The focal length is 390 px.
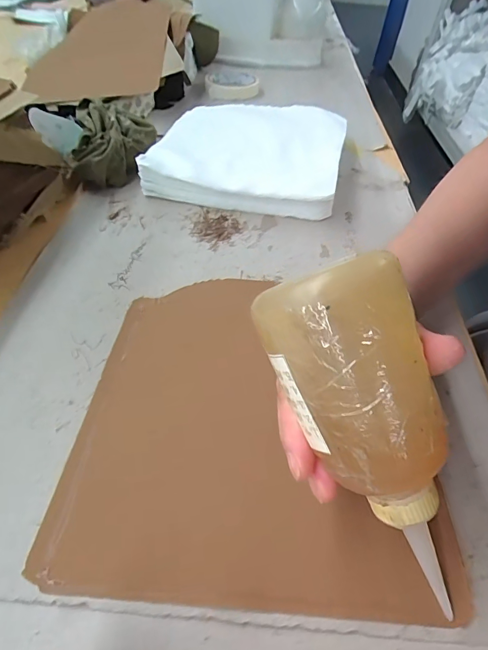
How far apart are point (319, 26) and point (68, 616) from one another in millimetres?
1031

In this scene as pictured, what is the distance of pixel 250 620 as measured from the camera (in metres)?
0.18

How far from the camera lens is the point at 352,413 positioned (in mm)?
147

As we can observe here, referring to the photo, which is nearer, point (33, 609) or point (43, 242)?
point (33, 609)

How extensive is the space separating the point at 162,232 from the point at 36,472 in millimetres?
246

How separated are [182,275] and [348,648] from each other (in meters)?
0.28

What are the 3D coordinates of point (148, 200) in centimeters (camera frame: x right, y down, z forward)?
(-10.5, -13.7, 42.7)

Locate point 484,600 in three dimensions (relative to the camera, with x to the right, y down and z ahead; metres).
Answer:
(0.120, 0.138, 0.193)

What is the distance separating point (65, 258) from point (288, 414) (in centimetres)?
27.0

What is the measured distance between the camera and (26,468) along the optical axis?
8.87 inches

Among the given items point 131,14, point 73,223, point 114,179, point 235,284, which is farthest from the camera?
point 131,14

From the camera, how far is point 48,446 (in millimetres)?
235

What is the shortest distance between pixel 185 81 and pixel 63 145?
9.26 inches

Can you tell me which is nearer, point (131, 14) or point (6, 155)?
point (6, 155)

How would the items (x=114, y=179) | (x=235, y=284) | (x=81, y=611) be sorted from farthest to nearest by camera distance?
(x=114, y=179), (x=235, y=284), (x=81, y=611)

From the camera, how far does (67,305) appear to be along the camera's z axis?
0.32 metres

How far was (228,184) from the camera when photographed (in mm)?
453

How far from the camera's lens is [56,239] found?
0.36 meters

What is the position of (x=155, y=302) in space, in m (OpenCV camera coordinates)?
(-0.074, -0.019, 0.322)

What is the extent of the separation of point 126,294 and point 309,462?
220 millimetres

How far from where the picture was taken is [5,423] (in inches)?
9.53

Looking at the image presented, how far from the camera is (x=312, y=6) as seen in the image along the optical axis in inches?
30.87

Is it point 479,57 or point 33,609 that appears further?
point 479,57
